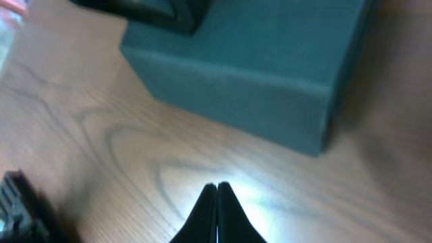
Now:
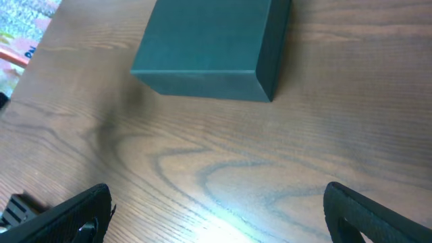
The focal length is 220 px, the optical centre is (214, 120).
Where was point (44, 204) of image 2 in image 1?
[37, 191]
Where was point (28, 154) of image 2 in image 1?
[23, 127]
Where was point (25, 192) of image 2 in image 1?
[20, 170]
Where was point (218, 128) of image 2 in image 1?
[244, 143]
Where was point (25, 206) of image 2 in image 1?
[16, 191]
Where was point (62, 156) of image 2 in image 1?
[54, 137]
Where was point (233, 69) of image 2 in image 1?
[288, 72]
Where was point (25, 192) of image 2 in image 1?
[20, 169]
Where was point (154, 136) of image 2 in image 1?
[156, 136]
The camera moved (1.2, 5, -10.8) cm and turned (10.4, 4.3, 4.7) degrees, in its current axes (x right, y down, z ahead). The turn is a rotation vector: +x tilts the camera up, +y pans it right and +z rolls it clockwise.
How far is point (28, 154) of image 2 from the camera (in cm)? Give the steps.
Match in image 1: (23, 127)
Lens distortion: small
With the camera's turn undone = (23, 127) rotated by (-10.4, -4.3, -4.7) degrees = (-12, 188)
Shift in x = -12 - 28 = -40 px
Pixels from centre = -12 - 214 = -226 px
Depth = (focal length * move right - pixels from centre * move ahead) / shift = (220 * 1.2 - (-226) * (-10.8)) / (-40) = (264 - 2440.8) / (-40) = -2176.8 / (-40) = 54.4 cm
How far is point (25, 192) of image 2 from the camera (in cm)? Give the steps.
Match in image 1: (20, 170)
Lens distortion: small
With the camera's turn undone = (20, 170) rotated by (-10.4, -4.3, -4.7) degrees = (-20, 240)
Shift in y = 240 - 192 = 48 px
Pixels from centre = 240 - 120 = 120 px
Depth = (focal length * move down - pixels from centre * move ahead) / shift = (220 * 5 - 120 * (-10.8)) / 48 = (1100 - (-1296)) / 48 = 2396 / 48 = 49.9 cm
